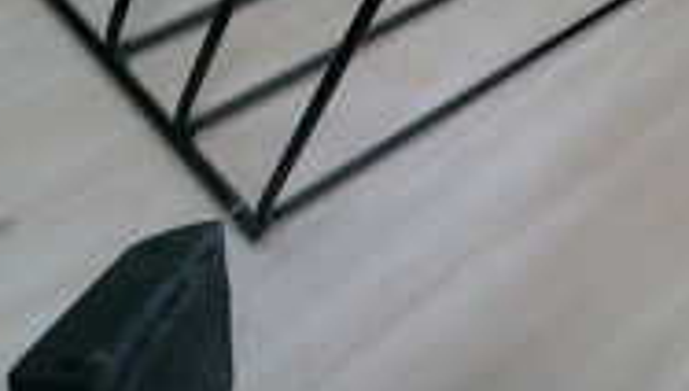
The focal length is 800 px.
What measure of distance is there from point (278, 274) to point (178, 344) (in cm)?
10.4

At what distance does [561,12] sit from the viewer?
24.6cm

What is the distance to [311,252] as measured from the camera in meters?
0.193

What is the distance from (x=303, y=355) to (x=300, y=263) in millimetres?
23

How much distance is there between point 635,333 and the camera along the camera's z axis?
18.9cm

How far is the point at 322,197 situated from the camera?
0.664ft

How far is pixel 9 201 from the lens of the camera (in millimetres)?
194

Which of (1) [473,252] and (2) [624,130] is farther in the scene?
(2) [624,130]

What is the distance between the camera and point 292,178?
0.204 meters

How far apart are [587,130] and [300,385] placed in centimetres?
10.9

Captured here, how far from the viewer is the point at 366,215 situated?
0.657 feet

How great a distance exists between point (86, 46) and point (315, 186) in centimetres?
7.3

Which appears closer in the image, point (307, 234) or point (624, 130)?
point (307, 234)

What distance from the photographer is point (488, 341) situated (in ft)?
0.605

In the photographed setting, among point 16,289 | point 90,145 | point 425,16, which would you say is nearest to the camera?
point 16,289

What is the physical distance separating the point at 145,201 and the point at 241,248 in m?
0.026

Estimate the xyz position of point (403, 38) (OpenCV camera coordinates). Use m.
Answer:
(0.018, -0.045, 0.233)

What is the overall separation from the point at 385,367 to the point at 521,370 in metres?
0.032

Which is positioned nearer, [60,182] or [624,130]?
[60,182]

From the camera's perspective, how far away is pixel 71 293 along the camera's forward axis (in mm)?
183

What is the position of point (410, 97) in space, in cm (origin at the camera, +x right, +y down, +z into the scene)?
(1.9, -2.7, 22.2)

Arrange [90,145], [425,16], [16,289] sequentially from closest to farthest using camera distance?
[16,289]
[90,145]
[425,16]

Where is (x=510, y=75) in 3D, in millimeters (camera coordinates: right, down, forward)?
(48, -34, 228)
